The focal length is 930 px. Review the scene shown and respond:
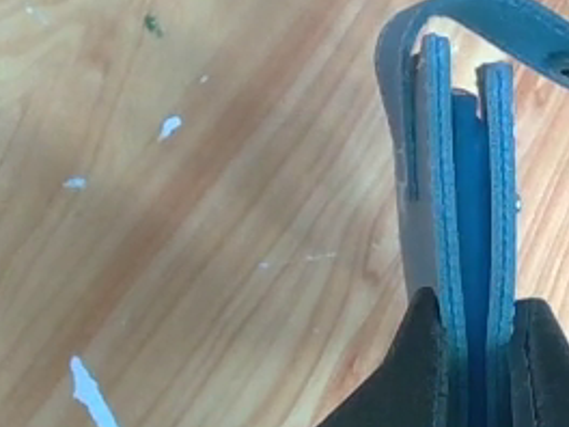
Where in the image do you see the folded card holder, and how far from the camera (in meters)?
[468, 173], 0.119 meters

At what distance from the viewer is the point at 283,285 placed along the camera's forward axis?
0.779ft

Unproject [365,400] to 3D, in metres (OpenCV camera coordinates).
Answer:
(0.009, 0.019, 0.096)

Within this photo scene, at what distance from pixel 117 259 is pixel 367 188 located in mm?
68

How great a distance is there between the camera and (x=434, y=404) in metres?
0.09

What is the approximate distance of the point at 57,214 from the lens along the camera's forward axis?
0.725 ft

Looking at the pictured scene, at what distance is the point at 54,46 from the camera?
0.23 meters

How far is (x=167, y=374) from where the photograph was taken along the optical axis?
0.22m

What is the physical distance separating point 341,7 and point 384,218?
0.06m

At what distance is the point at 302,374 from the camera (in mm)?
235

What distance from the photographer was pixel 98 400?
0.22 meters

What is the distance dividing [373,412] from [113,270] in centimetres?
13.9

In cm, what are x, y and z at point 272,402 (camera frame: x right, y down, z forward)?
(-0.2, 4.5, 23.0)

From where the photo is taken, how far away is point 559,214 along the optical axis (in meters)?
0.28

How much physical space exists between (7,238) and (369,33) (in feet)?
0.36
